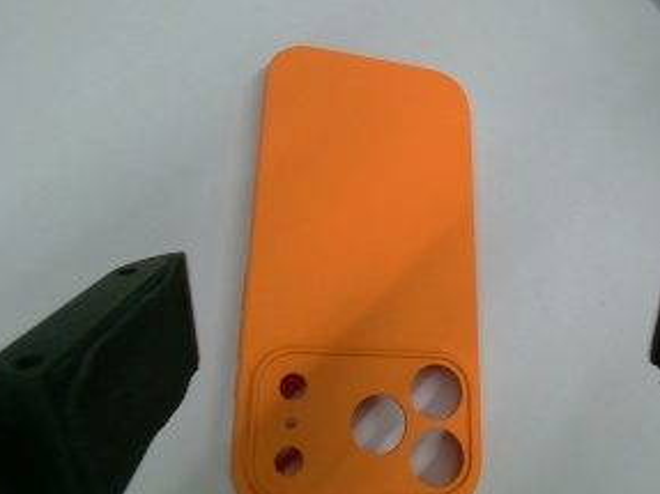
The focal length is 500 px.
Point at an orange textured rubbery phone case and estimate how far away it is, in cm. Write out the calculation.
Pixel: (362, 320)
Edges: (244, 282), (474, 282)
Size in pixels = 474 - 244 = 230 px
Real size ≈ 7.4 cm
Depth = focal length · real size / size in pixels = 500 · 7.4 / 230 = 16.1 cm
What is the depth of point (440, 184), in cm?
17.4
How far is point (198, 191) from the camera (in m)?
0.162
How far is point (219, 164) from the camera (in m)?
0.167
